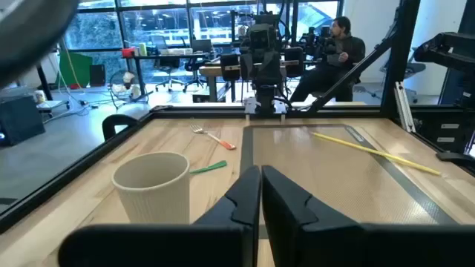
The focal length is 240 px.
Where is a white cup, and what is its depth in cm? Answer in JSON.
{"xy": [145, 202], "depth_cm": 24.2}
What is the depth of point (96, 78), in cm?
421.6
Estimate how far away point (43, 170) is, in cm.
225.9
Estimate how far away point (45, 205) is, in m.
0.385
